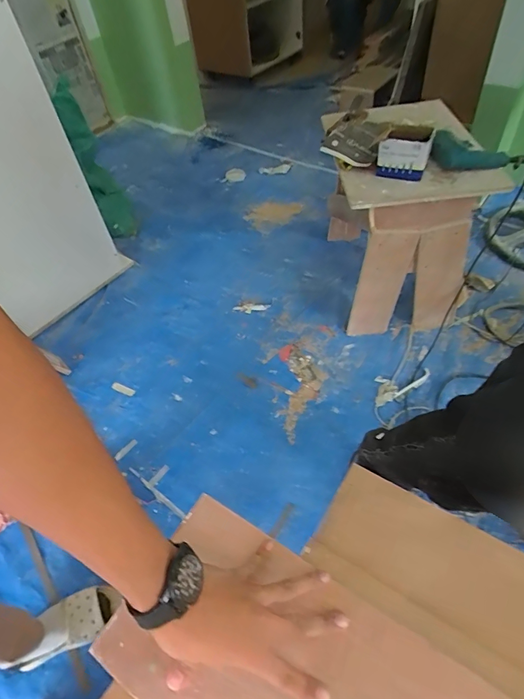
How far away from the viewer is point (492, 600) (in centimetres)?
40.8

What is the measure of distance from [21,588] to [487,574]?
1.104 metres

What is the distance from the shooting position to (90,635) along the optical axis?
3.098ft

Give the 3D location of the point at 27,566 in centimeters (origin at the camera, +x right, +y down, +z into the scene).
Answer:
(-63.9, 59.1, 112.5)

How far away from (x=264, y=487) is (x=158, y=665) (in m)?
0.800

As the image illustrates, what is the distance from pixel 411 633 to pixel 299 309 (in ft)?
4.275

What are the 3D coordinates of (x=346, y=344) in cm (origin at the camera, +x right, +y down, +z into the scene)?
(30.5, -1.6, 149.6)

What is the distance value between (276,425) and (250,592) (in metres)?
0.923

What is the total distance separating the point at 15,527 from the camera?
1.172 metres

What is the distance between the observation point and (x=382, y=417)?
4.198 feet

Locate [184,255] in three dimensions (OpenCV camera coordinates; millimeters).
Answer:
(-355, -430, 1881)

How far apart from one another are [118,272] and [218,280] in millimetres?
421

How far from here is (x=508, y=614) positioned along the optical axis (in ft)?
1.321

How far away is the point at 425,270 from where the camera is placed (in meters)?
1.368

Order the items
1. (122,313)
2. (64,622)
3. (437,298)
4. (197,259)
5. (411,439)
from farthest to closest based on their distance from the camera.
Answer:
1. (197,259)
2. (122,313)
3. (437,298)
4. (64,622)
5. (411,439)

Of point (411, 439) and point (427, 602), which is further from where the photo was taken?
point (411, 439)

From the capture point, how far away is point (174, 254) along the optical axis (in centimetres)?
185.9

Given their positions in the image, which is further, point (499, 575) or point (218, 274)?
point (218, 274)

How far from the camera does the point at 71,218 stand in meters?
1.525

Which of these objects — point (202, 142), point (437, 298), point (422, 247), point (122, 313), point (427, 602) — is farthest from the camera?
point (202, 142)

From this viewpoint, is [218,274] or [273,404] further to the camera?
[218,274]

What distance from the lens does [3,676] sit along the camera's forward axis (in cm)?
92.9

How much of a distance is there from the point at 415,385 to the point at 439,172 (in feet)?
2.149
